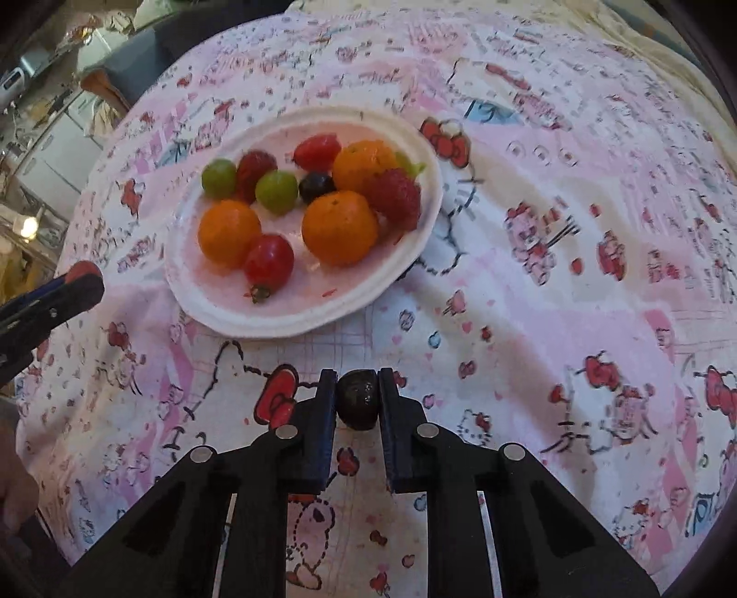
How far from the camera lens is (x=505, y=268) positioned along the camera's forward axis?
14.3 cm

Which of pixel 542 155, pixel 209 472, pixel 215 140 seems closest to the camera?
pixel 209 472

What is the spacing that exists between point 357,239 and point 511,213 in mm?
98

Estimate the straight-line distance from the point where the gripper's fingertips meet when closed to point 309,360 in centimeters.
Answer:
3.5

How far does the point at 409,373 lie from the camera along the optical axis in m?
0.134

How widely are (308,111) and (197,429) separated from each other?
25.5 centimetres

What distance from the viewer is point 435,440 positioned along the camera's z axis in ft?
0.232

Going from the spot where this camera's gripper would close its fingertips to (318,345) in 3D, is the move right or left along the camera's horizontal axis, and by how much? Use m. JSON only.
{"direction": "left", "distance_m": 0.022}

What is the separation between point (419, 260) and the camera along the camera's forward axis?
15.1 centimetres

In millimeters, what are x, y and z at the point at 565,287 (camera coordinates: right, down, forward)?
(119, -11, 130)

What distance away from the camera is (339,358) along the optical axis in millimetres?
147

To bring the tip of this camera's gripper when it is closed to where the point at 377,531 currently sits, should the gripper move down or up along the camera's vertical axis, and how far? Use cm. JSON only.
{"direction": "down", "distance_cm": 7.0}

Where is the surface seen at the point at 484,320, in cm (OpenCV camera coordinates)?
(6.0, 0.7, 12.4)

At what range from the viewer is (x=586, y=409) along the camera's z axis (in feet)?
0.304

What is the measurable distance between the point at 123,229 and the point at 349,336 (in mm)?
281

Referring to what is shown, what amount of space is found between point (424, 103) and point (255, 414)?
24.9 centimetres

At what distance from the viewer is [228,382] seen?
0.156m

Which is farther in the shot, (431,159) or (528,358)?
(431,159)

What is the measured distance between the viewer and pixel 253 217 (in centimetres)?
16.4

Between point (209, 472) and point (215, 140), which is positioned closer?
point (209, 472)

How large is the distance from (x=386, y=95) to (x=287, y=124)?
94 millimetres

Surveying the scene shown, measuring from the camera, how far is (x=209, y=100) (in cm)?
27.1

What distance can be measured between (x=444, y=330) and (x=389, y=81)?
253 mm

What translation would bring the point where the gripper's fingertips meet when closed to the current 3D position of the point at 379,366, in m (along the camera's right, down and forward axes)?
(0.010, -0.006, 0.010)

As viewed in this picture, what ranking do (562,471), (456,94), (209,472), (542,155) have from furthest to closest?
1. (456,94)
2. (542,155)
3. (562,471)
4. (209,472)

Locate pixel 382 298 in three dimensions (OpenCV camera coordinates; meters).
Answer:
(0.013, -0.004, 0.149)

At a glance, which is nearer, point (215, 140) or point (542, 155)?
point (542, 155)
